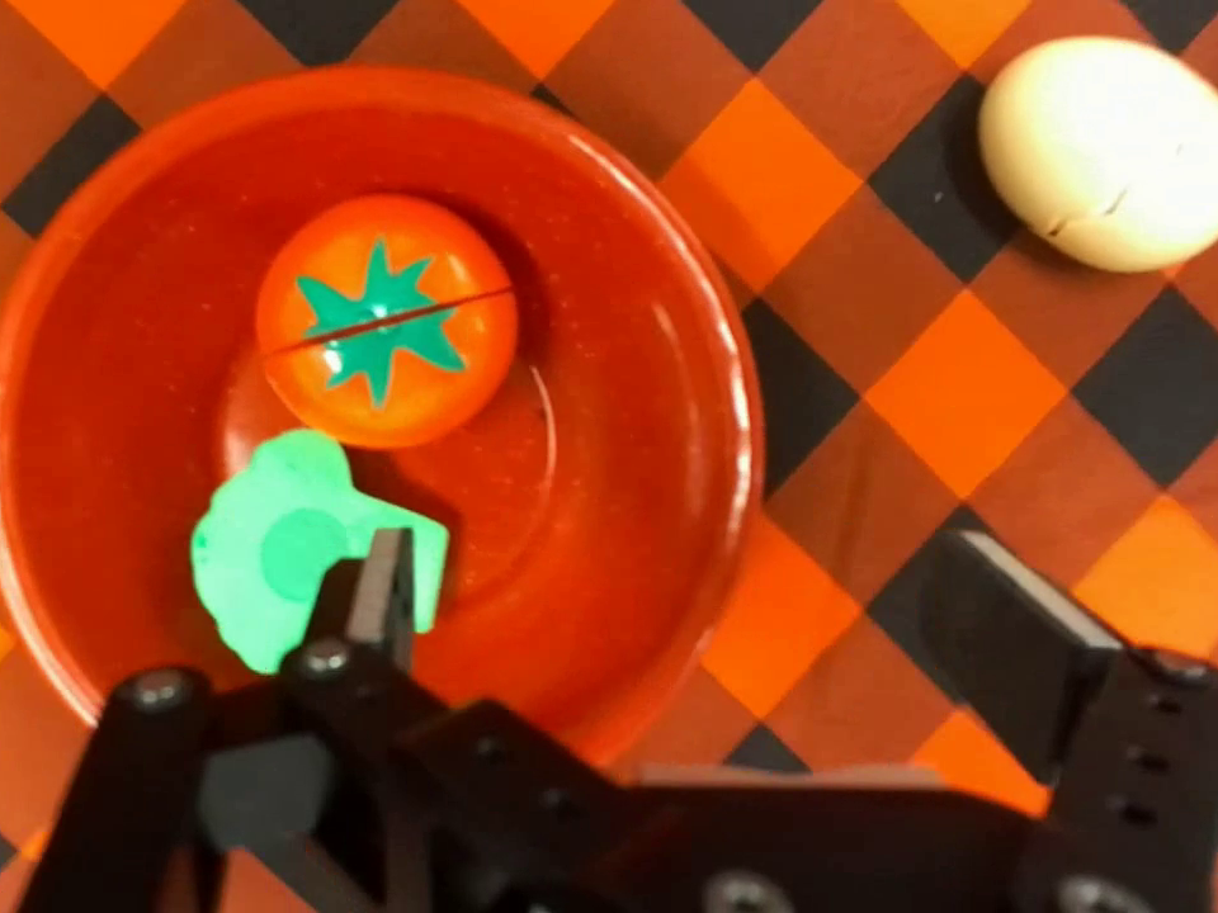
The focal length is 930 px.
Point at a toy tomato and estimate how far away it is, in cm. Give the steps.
Location: (383, 299)
Opposite edges: (295, 414), (476, 233)
Apparent size = sqrt((476 - 295)**2 + (414 - 233)**2) = 256 px
True size ~ 5.7 cm
Distance from the camera = focal length * true size / apparent size = 930 * 5.7 / 256 = 20.7 cm
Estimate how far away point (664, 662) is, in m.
0.20
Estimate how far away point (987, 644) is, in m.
0.14
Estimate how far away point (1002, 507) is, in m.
0.25
